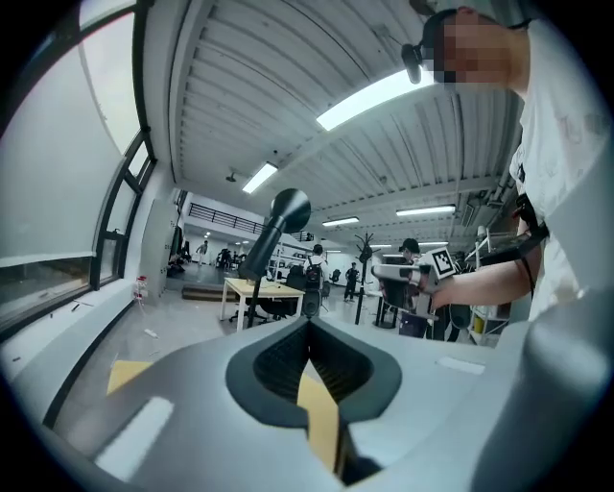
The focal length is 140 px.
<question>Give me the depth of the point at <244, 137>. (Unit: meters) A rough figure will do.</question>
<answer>~1.79 m</answer>
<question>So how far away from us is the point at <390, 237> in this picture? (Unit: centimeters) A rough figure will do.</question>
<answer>~478 cm</answer>
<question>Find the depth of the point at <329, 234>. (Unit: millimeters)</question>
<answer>~4961 mm</answer>
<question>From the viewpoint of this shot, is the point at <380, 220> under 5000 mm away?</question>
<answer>yes</answer>
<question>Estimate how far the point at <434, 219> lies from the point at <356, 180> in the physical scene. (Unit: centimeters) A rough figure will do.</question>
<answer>~277 cm</answer>
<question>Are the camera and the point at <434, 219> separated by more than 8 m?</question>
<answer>no</answer>
